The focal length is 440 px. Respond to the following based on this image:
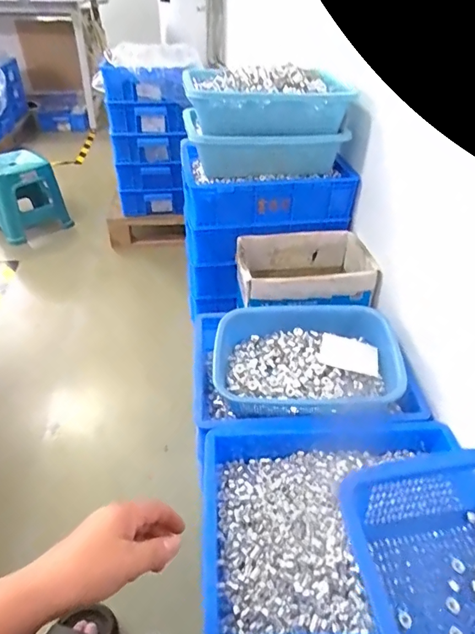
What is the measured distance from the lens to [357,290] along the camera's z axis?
97.6 centimetres

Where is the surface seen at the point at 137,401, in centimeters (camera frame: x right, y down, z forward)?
(-33.5, 28.1, 146.0)

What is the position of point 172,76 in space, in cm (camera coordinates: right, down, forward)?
(-21.4, -79.6, 144.4)

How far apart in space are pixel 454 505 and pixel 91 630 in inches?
23.99

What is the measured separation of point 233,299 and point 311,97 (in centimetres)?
54.6

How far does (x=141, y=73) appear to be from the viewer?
1.414m

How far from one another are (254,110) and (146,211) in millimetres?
879

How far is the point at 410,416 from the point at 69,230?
163.1 cm

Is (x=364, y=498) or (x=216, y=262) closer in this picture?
(x=364, y=498)

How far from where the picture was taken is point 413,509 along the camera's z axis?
51.3cm

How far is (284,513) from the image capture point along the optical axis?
25.28 inches

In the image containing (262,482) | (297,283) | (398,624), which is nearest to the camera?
(398,624)

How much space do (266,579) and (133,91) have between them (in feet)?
4.703

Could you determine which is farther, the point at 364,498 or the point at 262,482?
the point at 262,482

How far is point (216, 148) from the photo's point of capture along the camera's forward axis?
973 millimetres

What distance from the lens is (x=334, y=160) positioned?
1.055 metres

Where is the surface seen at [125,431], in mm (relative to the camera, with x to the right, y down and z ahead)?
(-372, 383, 1453)

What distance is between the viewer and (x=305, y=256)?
112.2 centimetres

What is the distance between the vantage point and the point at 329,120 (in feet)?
3.184

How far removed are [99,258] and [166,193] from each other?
1.184 ft

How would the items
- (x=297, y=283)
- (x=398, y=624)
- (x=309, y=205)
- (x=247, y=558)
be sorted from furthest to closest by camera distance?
(x=309, y=205), (x=297, y=283), (x=247, y=558), (x=398, y=624)

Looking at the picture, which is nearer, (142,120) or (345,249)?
(345,249)

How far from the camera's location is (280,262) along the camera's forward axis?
1.122 meters
